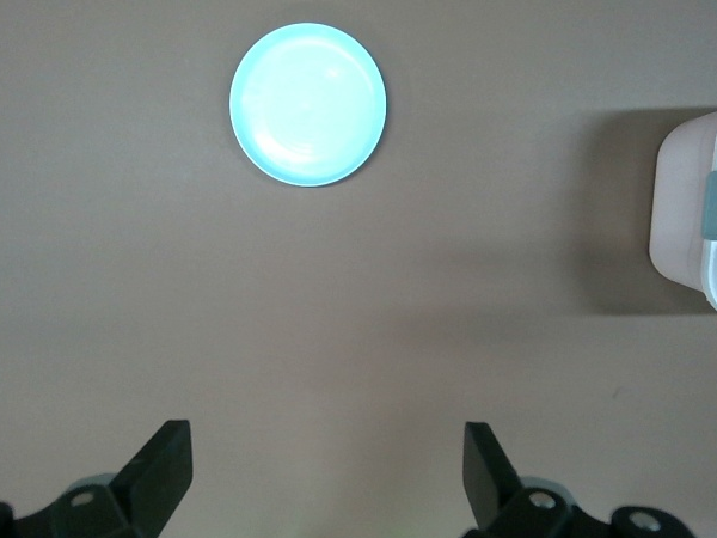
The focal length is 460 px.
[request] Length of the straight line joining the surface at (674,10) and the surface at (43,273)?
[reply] 0.84 meters.
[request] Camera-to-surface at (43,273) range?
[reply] 0.60 meters.
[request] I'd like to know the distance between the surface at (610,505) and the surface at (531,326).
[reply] 0.29 meters.
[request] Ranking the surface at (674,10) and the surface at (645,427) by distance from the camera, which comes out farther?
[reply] The surface at (645,427).
